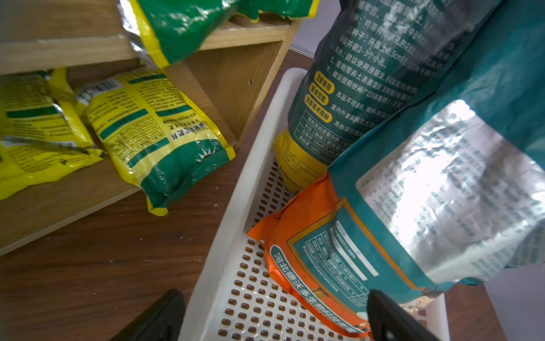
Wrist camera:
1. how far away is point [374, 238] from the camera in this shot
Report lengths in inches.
About 5.5 inches
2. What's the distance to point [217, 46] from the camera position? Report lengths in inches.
About 4.7 inches
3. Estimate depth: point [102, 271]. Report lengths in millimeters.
About 182 millimeters
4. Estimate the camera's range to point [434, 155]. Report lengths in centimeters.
About 12.5 centimeters
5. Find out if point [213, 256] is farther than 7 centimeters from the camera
Yes
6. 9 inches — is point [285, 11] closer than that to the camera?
Yes
